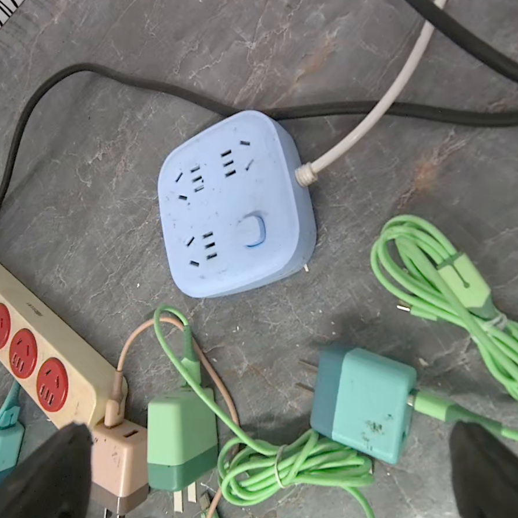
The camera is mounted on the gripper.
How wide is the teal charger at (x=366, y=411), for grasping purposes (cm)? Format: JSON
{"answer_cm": 4.8}
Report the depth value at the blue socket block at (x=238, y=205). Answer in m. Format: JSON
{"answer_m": 0.235}
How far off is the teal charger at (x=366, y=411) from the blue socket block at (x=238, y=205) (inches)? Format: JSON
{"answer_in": 4.9}
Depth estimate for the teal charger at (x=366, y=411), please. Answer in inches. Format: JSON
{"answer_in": 7.5}
